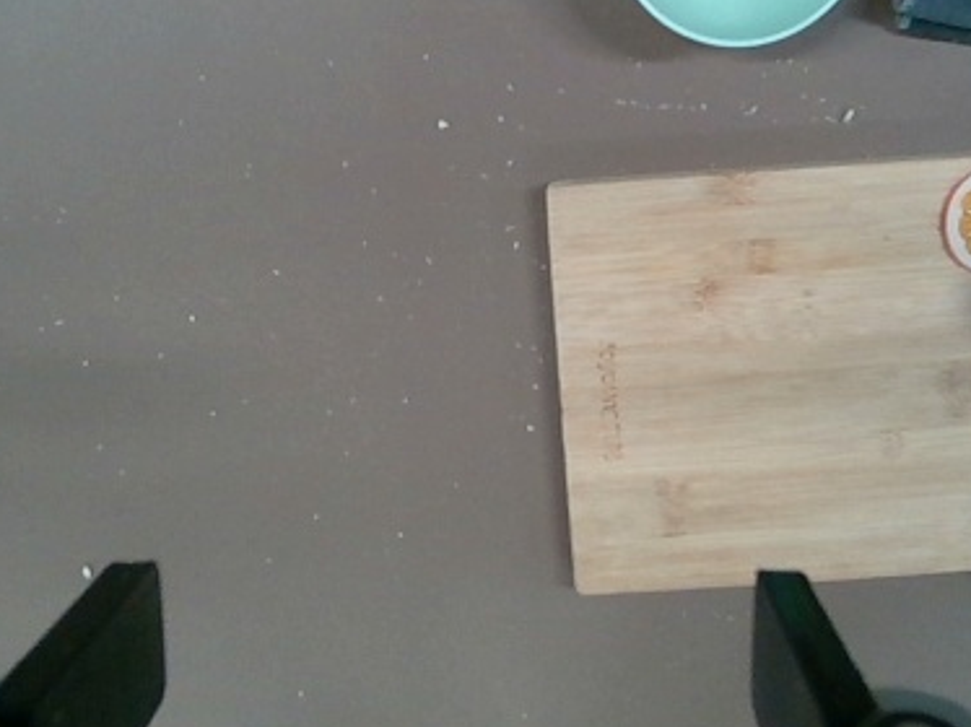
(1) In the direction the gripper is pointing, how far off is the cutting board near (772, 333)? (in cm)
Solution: 36.9
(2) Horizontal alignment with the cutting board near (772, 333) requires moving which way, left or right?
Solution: right
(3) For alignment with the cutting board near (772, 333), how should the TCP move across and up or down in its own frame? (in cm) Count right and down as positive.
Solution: 14.2, 4.0
